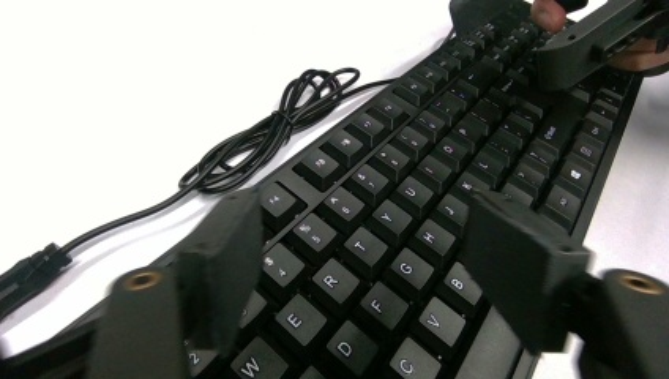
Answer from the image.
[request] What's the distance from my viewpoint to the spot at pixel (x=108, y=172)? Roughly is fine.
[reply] Around 17 centimetres.
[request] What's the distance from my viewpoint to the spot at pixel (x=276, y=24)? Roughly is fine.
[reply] Around 28 centimetres.
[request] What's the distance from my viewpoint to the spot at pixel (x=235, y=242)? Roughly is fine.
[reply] Around 8 centimetres.
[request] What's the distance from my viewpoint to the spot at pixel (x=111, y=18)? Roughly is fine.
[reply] Around 26 centimetres.
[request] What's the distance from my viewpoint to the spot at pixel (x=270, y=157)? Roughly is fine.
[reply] Around 18 centimetres.
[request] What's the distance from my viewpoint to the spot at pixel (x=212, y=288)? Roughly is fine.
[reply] Around 6 centimetres.
